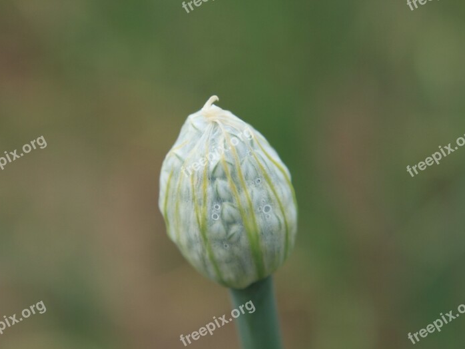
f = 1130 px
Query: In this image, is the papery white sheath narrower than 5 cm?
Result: yes
